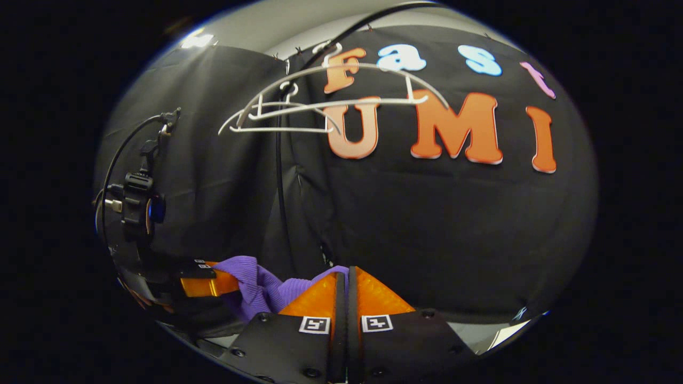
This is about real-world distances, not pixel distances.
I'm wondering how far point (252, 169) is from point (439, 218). Around 95.5 cm
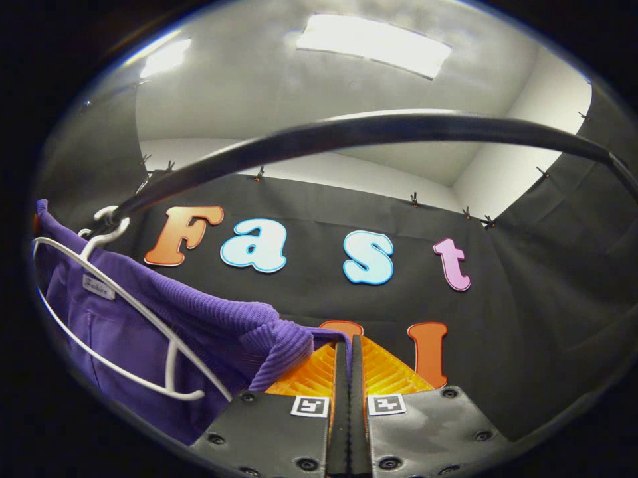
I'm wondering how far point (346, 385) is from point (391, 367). Around 3.0 cm
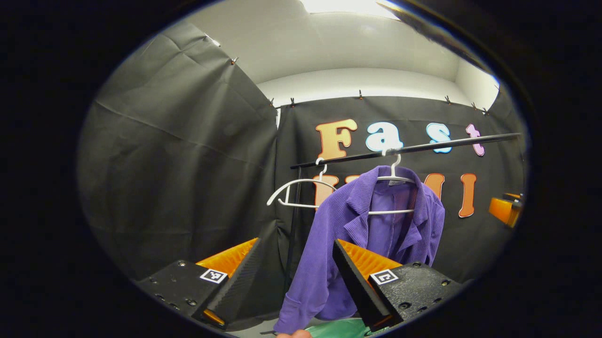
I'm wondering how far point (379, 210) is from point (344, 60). Around 246.2 cm
